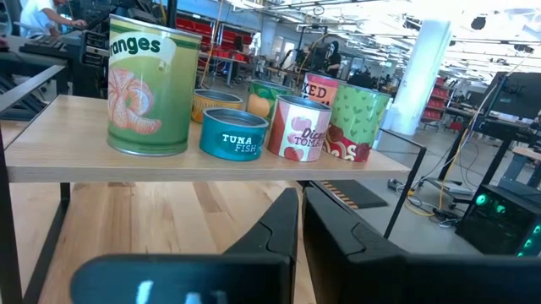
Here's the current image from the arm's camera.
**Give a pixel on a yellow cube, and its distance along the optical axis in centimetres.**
I don't see the yellow cube anywhere in the frame.

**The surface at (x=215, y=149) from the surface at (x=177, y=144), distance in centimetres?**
3.7 cm

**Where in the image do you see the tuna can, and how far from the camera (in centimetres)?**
(x=234, y=133), 26.3 cm

